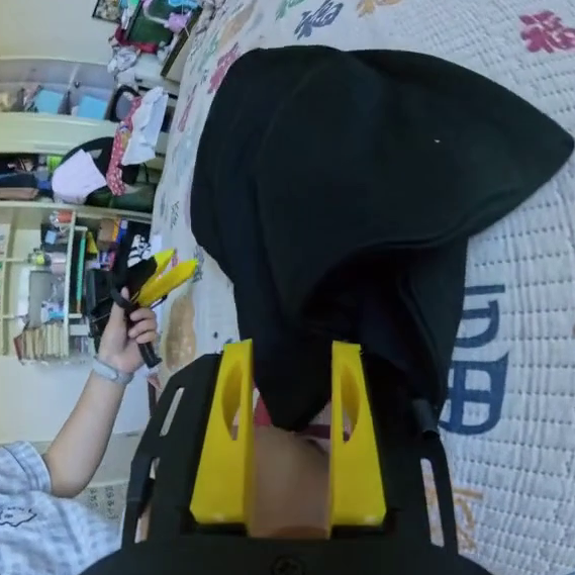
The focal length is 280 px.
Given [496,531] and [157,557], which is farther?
[496,531]

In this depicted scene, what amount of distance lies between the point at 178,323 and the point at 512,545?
58.2 cm

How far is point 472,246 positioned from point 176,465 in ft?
0.553

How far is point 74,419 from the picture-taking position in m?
0.369

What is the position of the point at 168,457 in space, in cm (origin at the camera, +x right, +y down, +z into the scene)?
(-3.4, 4.5, 6.4)

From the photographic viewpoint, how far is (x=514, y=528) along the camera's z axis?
0.271 ft

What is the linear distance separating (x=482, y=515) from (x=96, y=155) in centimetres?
221.8

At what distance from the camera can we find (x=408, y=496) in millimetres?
52

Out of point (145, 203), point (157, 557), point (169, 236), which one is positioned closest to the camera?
point (157, 557)

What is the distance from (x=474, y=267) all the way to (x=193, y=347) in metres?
0.431

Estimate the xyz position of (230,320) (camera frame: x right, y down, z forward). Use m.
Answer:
(-0.071, 0.040, 0.348)

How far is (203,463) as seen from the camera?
0.203 feet

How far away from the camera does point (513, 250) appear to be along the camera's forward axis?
12.0cm

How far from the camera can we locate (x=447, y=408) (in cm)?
13.3

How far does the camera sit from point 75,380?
2234 millimetres

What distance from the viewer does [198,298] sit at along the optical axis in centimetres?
45.4

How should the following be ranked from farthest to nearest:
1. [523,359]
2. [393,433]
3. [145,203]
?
[145,203] → [523,359] → [393,433]

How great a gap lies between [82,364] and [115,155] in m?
1.992

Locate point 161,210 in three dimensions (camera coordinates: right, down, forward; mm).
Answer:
(-371, -240, 799)

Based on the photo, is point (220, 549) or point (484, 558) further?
point (484, 558)

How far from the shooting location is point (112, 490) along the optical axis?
152.7cm

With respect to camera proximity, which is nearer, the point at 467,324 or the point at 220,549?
the point at 220,549
